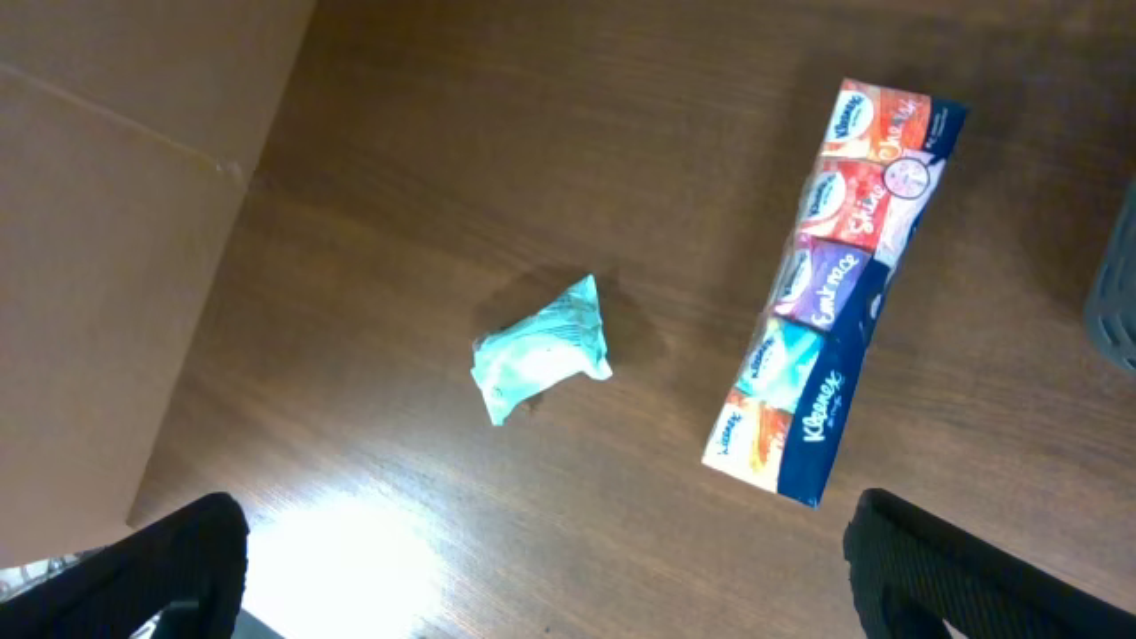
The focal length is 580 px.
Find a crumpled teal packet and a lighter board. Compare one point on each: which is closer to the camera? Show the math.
Crumpled teal packet: pixel (542, 348), depth ≈ 42.8 cm
Lighter board: pixel (107, 267), depth ≈ 50.8 cm
Depths: 42.8 < 50.8
Closer to the camera: crumpled teal packet
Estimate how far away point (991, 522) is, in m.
0.36
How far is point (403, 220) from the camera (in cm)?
53.2
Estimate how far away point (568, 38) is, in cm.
50.3
